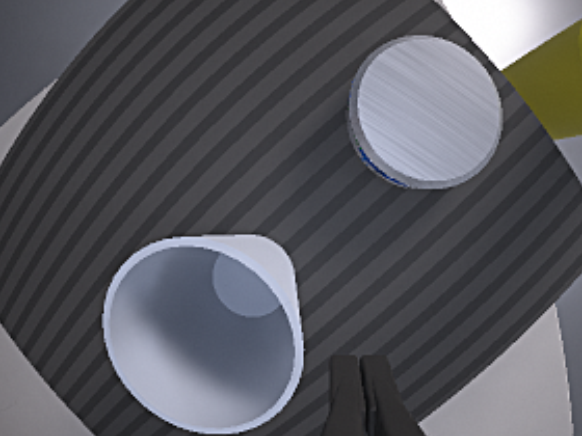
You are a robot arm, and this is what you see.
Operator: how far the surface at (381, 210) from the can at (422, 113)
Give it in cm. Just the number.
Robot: 6.5
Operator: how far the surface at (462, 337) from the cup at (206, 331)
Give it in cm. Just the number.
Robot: 16.1
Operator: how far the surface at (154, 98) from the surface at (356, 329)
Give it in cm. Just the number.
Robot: 19.6
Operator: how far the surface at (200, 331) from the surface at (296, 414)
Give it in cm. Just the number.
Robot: 10.0
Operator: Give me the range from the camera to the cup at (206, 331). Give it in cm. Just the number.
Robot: 19.3
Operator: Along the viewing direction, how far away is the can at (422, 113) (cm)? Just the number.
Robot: 17.7
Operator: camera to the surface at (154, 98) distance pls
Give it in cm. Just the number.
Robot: 22.6
